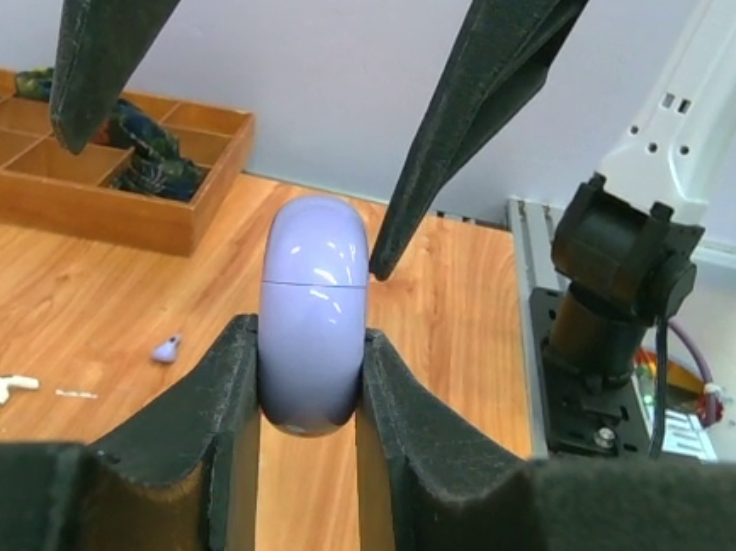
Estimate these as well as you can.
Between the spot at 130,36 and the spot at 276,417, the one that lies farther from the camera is the spot at 130,36.
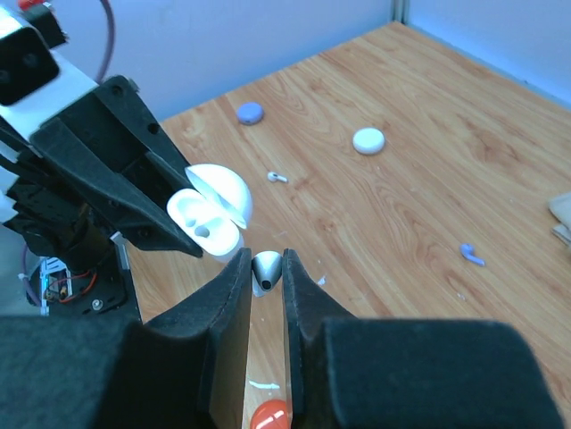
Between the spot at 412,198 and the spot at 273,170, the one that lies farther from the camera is the spot at 273,170.
